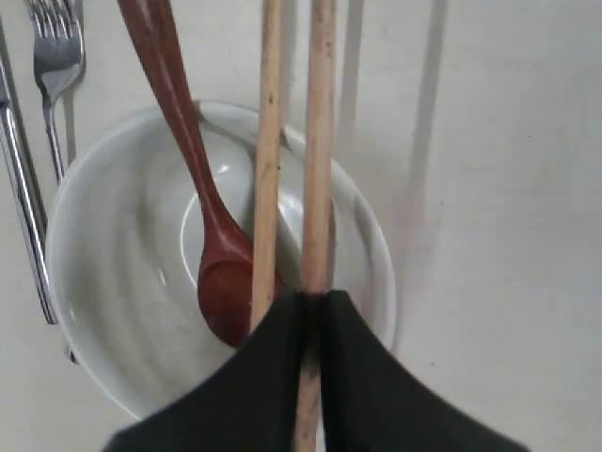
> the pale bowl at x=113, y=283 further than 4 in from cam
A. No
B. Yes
B. Yes
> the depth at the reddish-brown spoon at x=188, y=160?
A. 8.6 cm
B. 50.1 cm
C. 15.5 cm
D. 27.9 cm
C. 15.5 cm
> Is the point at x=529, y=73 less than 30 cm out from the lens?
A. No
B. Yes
B. Yes
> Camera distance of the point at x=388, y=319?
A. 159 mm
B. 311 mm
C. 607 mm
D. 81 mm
A. 159 mm
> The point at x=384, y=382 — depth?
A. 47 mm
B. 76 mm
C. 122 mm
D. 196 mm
B. 76 mm
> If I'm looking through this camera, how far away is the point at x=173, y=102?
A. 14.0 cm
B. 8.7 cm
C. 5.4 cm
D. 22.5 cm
A. 14.0 cm
